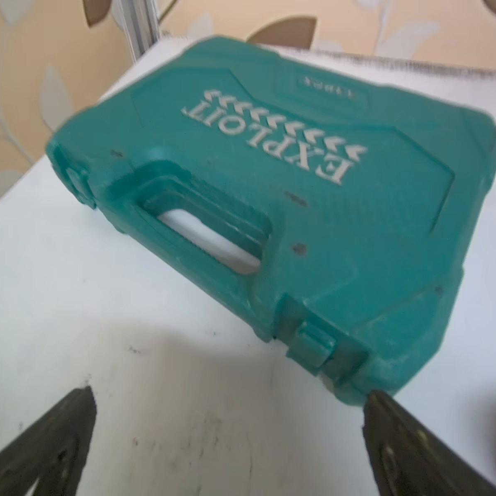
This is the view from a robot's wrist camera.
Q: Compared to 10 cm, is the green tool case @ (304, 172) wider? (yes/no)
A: Yes
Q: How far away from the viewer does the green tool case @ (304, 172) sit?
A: Approx. 15.3 cm
